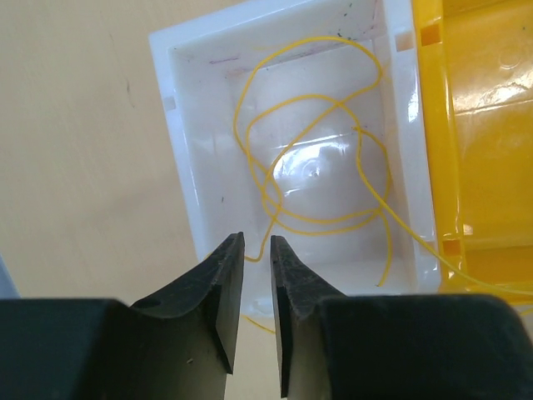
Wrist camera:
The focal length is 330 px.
Question: Check which is nearer my gripper tips — the white bin @ (206, 56) or the yellow bin @ (475, 42).
Answer: white bin

